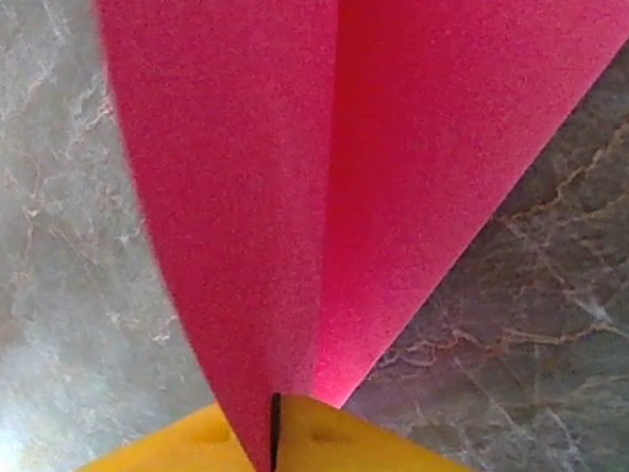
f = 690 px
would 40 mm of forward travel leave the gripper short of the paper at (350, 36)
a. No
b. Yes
a.
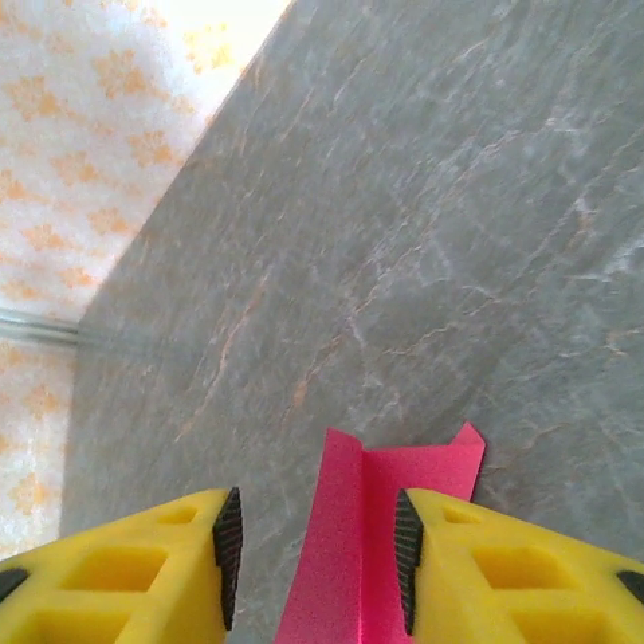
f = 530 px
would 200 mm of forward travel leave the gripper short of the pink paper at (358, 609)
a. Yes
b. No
b.
